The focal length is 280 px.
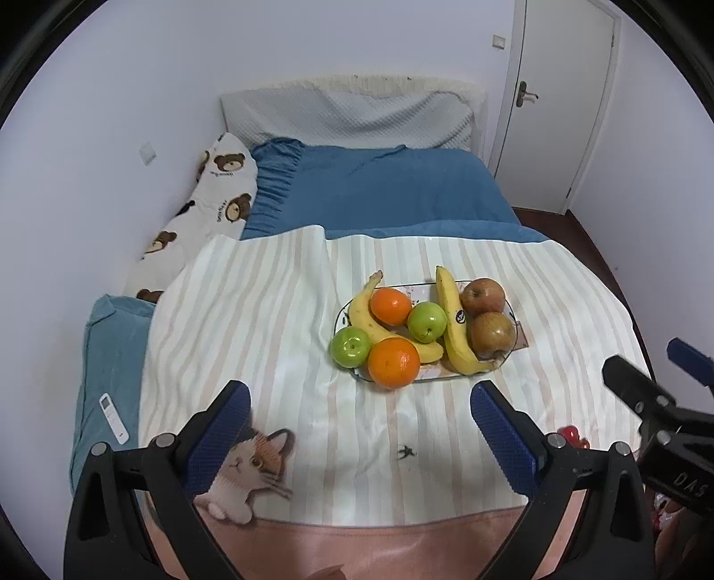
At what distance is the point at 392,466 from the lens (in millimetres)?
290

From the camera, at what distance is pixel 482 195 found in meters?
1.110

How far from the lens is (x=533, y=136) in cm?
134.1

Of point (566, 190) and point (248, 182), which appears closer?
point (248, 182)

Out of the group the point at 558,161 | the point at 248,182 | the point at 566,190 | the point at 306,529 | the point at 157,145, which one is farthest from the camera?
the point at 566,190

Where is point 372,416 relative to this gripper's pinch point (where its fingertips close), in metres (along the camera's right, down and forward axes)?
(0.019, 0.114, 0.206)

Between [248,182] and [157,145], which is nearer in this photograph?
[157,145]

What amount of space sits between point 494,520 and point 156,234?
1325 millimetres

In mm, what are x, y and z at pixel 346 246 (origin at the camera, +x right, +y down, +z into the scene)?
(-21, -100, 481)

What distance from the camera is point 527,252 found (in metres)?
0.476

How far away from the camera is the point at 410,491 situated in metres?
0.267

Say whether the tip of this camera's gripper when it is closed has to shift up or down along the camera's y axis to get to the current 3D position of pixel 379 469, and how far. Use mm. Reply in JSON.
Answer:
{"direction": "down", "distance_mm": 167}

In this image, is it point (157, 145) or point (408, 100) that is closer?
point (157, 145)

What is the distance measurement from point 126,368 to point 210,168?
38.42 inches

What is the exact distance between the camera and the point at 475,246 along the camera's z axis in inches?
19.06

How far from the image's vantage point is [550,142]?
133.8 cm

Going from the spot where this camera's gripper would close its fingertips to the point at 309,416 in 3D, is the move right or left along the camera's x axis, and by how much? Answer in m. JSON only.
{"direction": "left", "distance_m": 0.062}

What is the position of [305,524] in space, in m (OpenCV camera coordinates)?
(-0.063, 0.261, 0.239)

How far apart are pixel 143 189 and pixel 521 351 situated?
1.281 metres

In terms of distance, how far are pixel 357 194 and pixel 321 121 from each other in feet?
2.061

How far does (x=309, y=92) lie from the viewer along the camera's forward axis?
3.844 feet

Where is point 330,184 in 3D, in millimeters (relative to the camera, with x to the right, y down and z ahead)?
(-129, -552, 1189)

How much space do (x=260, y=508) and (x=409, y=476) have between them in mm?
187

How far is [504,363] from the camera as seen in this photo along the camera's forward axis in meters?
0.345

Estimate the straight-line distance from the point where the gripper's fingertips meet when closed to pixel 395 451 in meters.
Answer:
0.234

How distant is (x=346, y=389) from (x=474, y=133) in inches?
66.41

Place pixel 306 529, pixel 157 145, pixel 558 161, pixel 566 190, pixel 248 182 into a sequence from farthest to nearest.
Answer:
1. pixel 566 190
2. pixel 558 161
3. pixel 248 182
4. pixel 157 145
5. pixel 306 529
